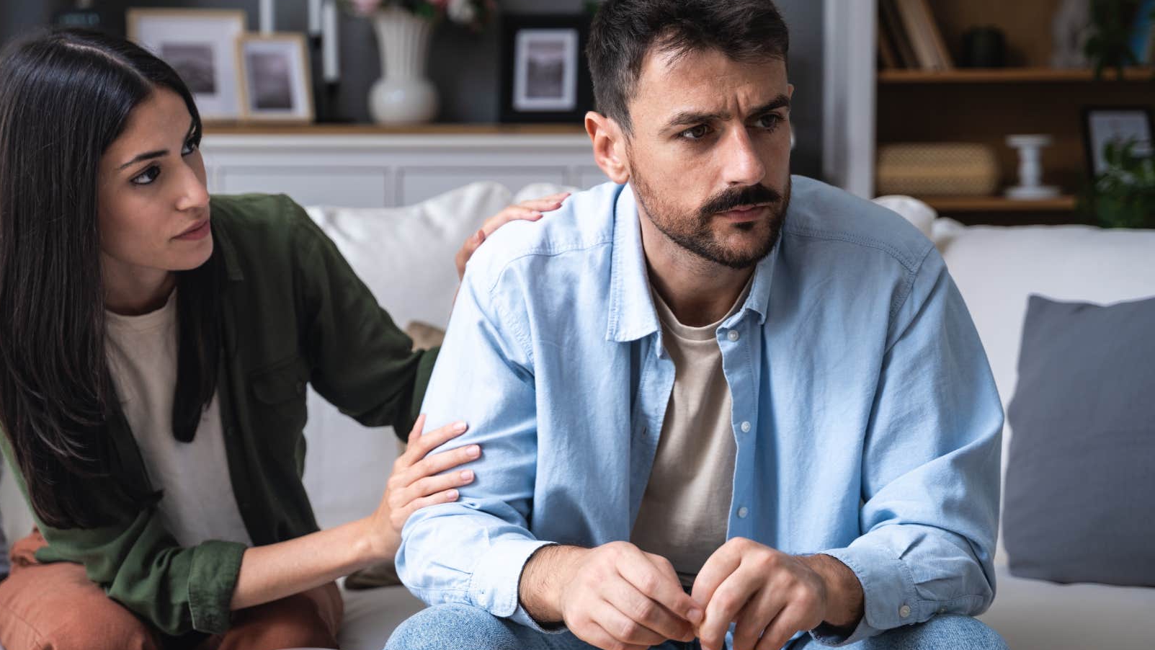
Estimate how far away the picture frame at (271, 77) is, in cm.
400.4
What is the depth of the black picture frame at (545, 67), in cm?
414.5
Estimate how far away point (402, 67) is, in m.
3.996
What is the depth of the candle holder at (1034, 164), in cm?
395.5
